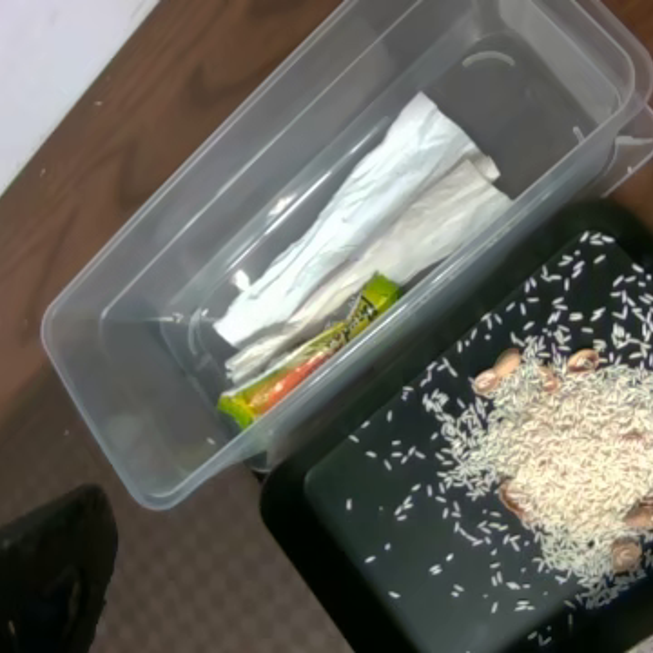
Is the black tray seen at [327, 474] within a radius of 10cm around the gripper fingertips? Yes or no? -> no
